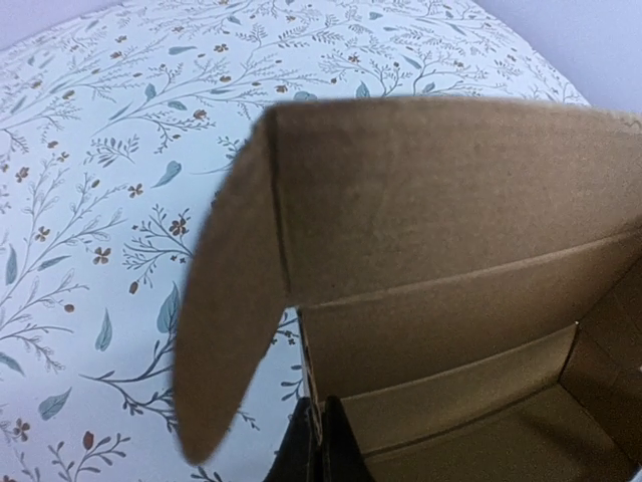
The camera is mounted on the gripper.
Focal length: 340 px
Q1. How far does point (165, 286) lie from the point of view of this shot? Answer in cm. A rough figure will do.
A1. 20 centimeters or so.

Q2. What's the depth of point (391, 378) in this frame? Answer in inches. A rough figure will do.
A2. It's roughly 5 inches from the lens.

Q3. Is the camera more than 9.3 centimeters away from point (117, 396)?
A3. yes

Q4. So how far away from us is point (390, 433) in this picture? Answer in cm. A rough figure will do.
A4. 15 centimeters or so.

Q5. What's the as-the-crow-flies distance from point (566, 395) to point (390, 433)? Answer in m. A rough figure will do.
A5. My estimate is 0.13 meters.

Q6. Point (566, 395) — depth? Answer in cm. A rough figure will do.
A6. Maybe 17 centimeters.

